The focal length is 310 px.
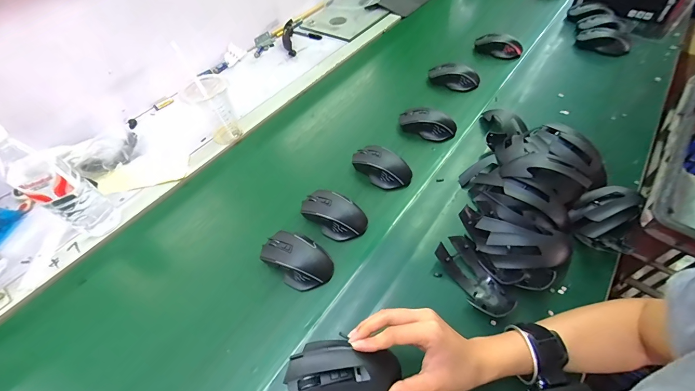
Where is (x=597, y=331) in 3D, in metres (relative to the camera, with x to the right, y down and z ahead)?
(0.281, 0.152, 0.350)

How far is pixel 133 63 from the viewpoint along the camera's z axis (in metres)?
0.734

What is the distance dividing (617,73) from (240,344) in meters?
1.012

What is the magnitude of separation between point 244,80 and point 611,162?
34.76 inches

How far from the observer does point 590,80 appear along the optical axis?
76.6cm

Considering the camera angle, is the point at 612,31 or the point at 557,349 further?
the point at 612,31

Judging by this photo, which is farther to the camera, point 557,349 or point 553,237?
point 553,237

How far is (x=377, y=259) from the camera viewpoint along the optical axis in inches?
19.50

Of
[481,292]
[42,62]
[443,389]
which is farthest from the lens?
[42,62]

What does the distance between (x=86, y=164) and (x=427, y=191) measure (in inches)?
26.54

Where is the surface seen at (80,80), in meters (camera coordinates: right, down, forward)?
(-0.569, -0.244, 0.665)

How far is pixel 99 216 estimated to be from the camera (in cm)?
55.3

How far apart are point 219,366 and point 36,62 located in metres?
0.674

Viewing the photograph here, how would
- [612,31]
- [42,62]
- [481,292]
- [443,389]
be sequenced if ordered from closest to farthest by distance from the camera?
[443,389]
[481,292]
[42,62]
[612,31]

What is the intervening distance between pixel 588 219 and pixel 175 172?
29.39 inches

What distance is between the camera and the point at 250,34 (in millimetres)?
925

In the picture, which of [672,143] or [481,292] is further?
[672,143]

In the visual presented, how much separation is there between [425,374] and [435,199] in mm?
300

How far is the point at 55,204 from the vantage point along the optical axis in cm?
50.5

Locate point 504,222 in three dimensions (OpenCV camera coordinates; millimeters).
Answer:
(228, 39, 455)

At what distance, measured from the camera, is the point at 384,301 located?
456 mm

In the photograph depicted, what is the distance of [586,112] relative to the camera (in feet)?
2.460

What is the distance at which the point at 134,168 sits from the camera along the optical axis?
665 mm
